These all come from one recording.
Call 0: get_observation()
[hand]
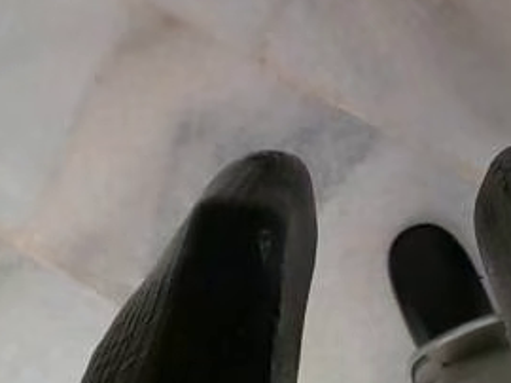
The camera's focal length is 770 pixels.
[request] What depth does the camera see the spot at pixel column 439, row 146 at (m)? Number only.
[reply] 0.667
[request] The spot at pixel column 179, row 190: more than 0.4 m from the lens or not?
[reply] Yep
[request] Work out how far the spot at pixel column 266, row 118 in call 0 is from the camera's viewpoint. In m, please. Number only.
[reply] 0.701
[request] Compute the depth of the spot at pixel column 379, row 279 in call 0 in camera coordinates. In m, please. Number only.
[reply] 0.673
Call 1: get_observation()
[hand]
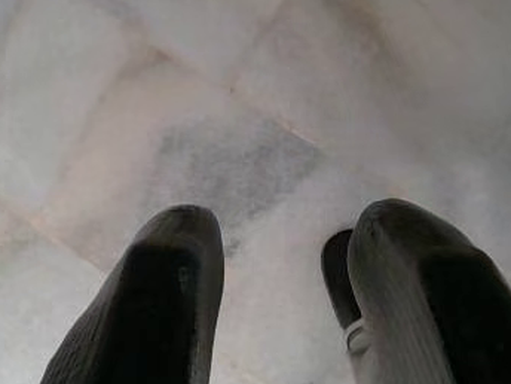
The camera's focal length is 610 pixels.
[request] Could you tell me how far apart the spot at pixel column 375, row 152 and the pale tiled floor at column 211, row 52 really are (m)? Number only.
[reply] 0.219
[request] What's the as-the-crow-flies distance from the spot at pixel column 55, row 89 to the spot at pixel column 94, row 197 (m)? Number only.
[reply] 0.139
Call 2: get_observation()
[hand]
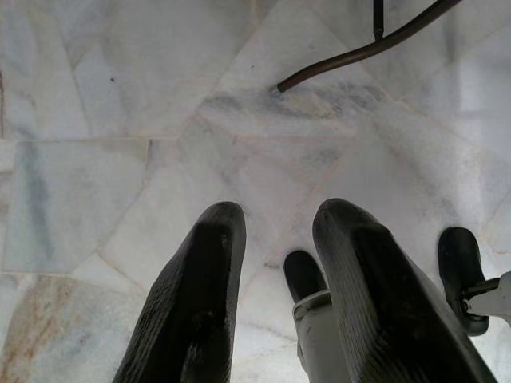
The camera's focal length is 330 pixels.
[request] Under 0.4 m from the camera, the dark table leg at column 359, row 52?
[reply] Nope
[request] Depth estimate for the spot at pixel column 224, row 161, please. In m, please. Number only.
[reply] 0.723
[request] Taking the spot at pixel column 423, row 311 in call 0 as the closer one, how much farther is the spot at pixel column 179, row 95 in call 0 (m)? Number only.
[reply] 0.108
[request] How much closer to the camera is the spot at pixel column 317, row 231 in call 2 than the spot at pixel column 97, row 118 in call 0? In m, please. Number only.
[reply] 0.634
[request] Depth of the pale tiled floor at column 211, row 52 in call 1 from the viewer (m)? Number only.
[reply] 0.701
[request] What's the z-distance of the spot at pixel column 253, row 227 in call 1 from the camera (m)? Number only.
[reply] 0.678
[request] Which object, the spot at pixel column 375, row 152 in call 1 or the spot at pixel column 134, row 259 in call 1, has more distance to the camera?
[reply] spot at pixel column 375, row 152 in call 1
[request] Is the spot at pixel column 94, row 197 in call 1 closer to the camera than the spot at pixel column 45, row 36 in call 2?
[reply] Yep
